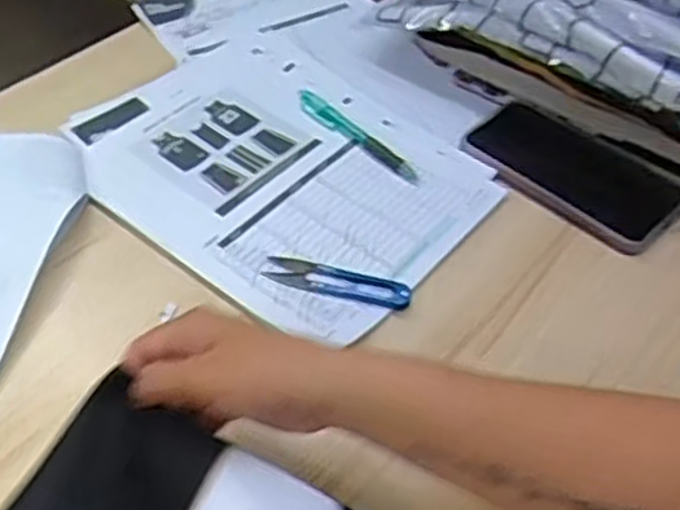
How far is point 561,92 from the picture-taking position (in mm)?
666

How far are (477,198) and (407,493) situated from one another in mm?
249

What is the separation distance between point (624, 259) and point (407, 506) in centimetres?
26.0

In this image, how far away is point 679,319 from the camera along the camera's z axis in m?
0.586

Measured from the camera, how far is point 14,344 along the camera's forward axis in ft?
1.789

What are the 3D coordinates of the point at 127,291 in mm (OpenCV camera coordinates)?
(-149, 26, 575)

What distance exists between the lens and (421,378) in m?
0.418

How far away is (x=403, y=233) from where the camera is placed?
1.997 feet

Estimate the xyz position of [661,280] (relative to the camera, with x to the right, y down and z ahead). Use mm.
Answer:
(230, 18, 604)

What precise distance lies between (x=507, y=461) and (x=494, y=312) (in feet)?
0.596

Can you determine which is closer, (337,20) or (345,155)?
(345,155)

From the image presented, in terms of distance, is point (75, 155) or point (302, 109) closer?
point (75, 155)

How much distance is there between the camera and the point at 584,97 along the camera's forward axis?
2.145 feet

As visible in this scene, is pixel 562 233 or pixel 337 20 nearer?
pixel 562 233

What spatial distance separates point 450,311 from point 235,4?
43.3 cm

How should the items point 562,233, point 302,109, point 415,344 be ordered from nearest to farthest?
point 415,344 < point 562,233 < point 302,109

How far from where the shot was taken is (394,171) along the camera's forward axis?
65.2 centimetres

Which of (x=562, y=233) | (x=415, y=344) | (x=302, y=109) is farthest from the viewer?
(x=302, y=109)

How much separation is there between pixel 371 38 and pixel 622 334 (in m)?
0.338

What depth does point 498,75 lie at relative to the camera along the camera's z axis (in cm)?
71.5

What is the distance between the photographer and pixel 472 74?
0.739m

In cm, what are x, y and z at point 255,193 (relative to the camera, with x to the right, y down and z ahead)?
(-6.5, -4.7, 63.1)

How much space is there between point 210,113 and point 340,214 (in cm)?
16.2
